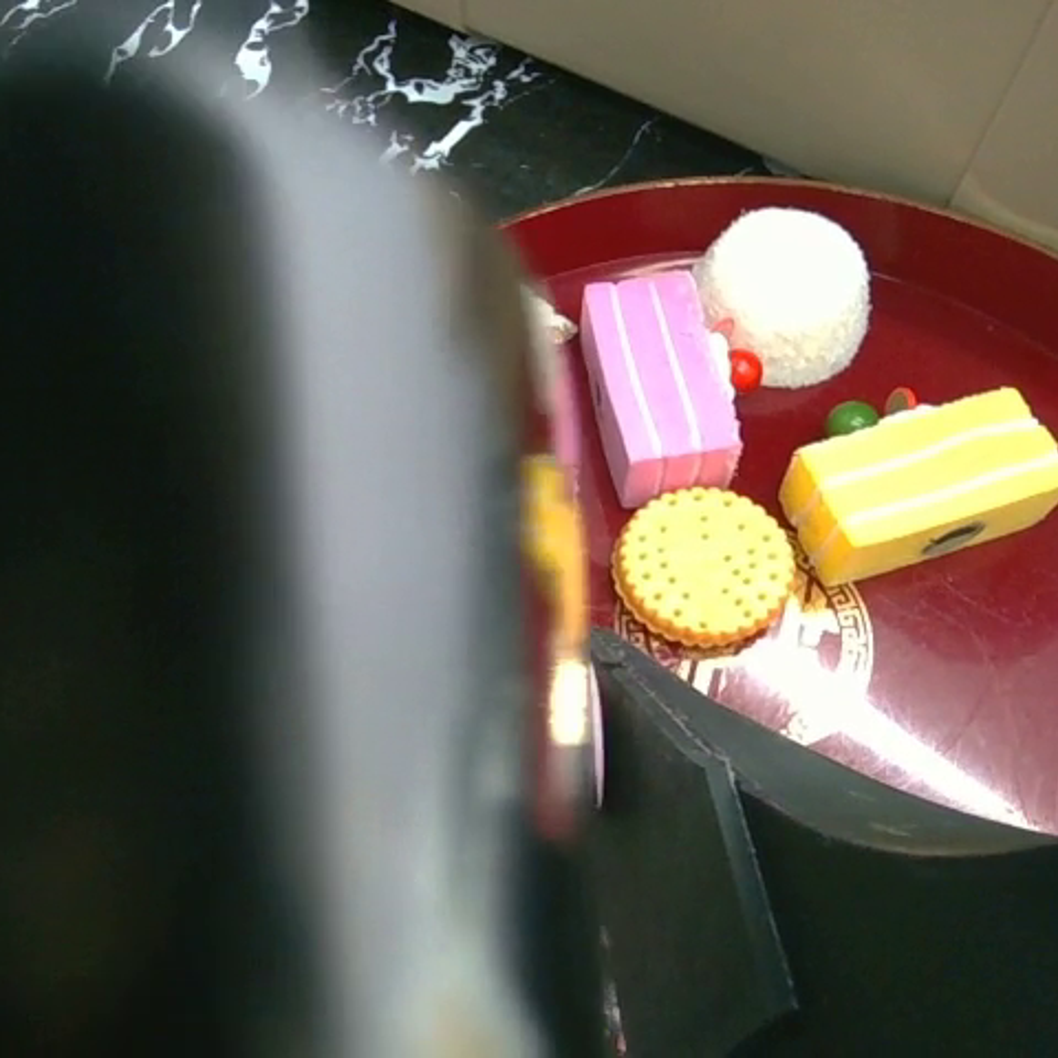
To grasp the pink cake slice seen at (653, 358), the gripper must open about 39 mm.
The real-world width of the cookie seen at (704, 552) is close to 48 mm.
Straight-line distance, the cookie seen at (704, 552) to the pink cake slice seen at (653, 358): 58 mm.
